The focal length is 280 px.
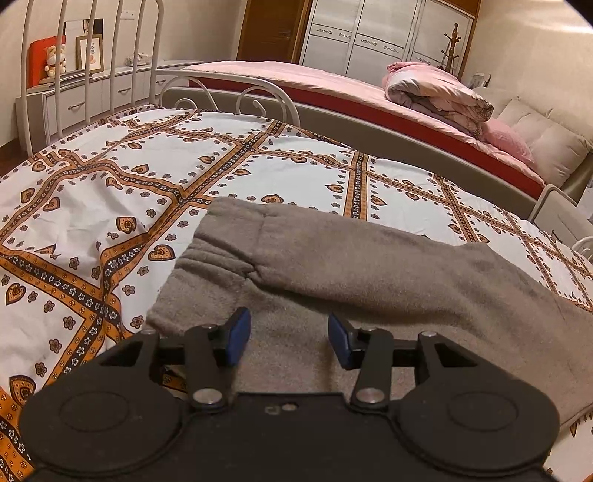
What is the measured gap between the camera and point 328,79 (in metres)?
1.327

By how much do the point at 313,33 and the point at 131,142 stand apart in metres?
3.656

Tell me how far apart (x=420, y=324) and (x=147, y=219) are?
0.907 feet

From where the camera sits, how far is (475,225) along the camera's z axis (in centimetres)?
40.4

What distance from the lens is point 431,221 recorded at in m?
0.368

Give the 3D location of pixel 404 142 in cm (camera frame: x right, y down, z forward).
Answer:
(44.9, -43.4, 96.7)

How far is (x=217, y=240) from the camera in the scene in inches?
6.81

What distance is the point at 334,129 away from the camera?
0.999 metres

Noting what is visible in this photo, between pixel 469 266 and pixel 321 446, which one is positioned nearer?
pixel 321 446

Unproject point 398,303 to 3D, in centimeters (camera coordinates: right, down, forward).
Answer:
(8.3, 3.9, 19.8)

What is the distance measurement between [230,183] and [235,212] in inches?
6.43

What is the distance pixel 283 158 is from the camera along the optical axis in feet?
1.396

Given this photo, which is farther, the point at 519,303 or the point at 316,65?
the point at 316,65

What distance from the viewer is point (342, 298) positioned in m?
0.180

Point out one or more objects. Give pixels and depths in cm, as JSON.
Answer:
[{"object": "rolled quilt", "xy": [437, 93], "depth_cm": 97.6}, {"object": "elastic waistband", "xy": [208, 256], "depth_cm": 16.3}, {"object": "patterned bedspread", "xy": [111, 208], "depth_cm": 24.8}]

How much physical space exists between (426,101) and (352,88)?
37.0 centimetres

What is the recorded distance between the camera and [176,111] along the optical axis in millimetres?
552

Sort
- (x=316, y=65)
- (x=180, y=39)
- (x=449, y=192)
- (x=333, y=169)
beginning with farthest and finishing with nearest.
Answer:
(x=316, y=65)
(x=180, y=39)
(x=449, y=192)
(x=333, y=169)
